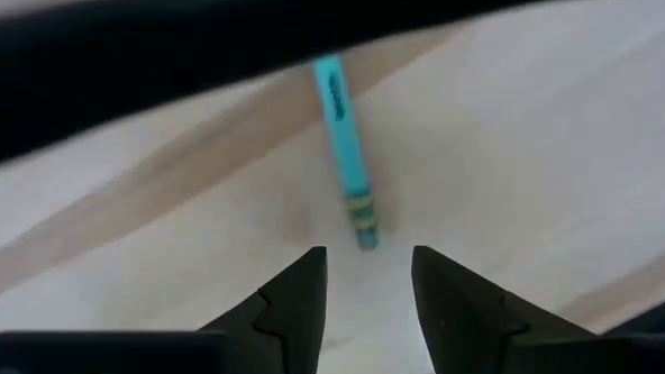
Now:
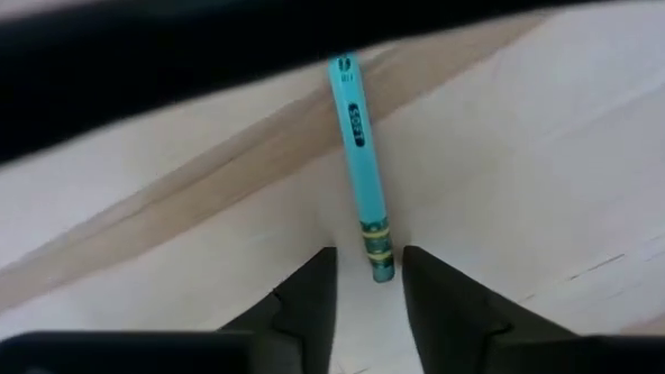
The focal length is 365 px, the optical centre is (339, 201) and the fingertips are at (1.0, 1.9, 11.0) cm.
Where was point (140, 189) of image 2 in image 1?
[128, 169]
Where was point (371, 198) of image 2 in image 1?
[353, 168]
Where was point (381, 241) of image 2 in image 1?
[365, 211]
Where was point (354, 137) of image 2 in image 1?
[334, 111]
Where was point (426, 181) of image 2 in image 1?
[406, 152]
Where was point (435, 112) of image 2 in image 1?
[411, 87]
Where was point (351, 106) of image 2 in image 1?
[331, 80]
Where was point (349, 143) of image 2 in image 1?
[330, 117]
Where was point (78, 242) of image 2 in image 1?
[70, 221]
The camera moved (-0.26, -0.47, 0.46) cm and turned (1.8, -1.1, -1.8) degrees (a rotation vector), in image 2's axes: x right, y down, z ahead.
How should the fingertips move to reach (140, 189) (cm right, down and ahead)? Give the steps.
Same point in image 1: (128, 169)
Lens distortion: small
With the camera's turn undone = (128, 169) rotated by (-1.8, 1.1, 1.8) degrees = (139, 174)
Shift in y = 174 - 189 = -15 px
Pixels from centre = 174 - 201 = -27 px
Depth = (focal length * move down - pixels from centre * move ahead) / shift = (365 * (-0.47) - (-27) * 0.46) / (-15) = (-171.55 - (-12.42)) / (-15) = -159.13 / (-15) = 10.6 cm
Right of the camera = (x - centre x) * depth / focal length = (140 - 339) * 10.6 / 365 = -5.8 cm
Down from the camera = (y - centre y) * depth / focal length = (189 - 201) * 10.6 / 365 = -0.3 cm
From the fingertips = (right, down, depth) - fingertips = (-5.8, -0.3, 10.6) - (1.0, 1.9, 11.0) = (-6.8, -2.2, -0.4) cm
Between the fingers? no
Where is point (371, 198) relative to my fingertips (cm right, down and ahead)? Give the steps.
Same point in image 1: (353, 168)
Lens distortion: small
With the camera's turn undone = (353, 168) rotated by (-1.8, 1.1, 1.8) degrees = (361, 180)
Shift in y = 180 - 198 = -18 px
Pixels from centre = 180 - 201 = -21 px
Depth = (focal length * move down - pixels from centre * move ahead) / shift = (365 * (-0.47) - (-21) * 0.46) / (-18) = (-171.55 - (-9.66)) / (-18) = -161.89 / (-18) = 9.0 cm
Right of the camera = (x - centre x) * depth / focal length = (371 - 339) * 9.0 / 365 = 0.8 cm
Down from the camera = (y - centre y) * depth / focal length = (198 - 201) * 9.0 / 365 = -0.1 cm
From the fingertips = (right, down, depth) - fingertips = (0.8, -0.1, 9.0) - (1.0, 1.9, 11.0) = (-0.2, -2.0, -2.0) cm
Between the fingers? no
